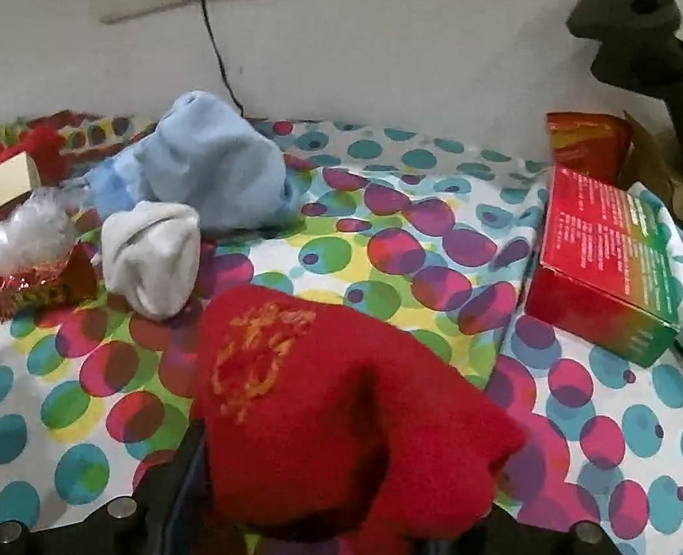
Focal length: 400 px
Question: Would the spot at [272, 2] be farther from the viewpoint than the spot at [60, 448]?
Answer: yep

Question: Guess how far the spot at [50, 509] is from the lens.
Answer: approx. 9.7 centimetres

Question: What's the range from the camera to the spot at [59, 463]?
Answer: approx. 11.0 centimetres

